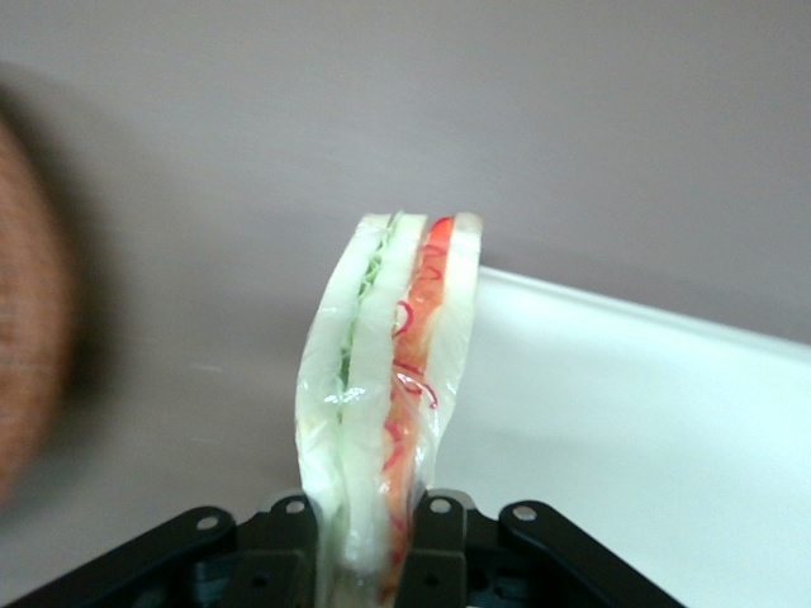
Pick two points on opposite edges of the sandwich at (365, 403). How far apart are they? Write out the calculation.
Actual size ~ 4.1 cm
Opposite edges: (297, 388), (447, 423)
Size in the image = sqrt((447 - 297)**2 + (423 - 388)**2) = 154 px
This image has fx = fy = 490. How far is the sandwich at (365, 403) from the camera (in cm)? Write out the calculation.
Depth = focal length * actual size / size in the image = 490 * 4.1 / 154 = 13.0 cm
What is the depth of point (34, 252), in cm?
21.7
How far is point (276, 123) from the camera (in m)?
0.263
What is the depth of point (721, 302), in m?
0.266
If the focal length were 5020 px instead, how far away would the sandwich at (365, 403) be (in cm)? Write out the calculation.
Depth = focal length * actual size / size in the image = 5020 * 4.1 / 154 = 133.6 cm
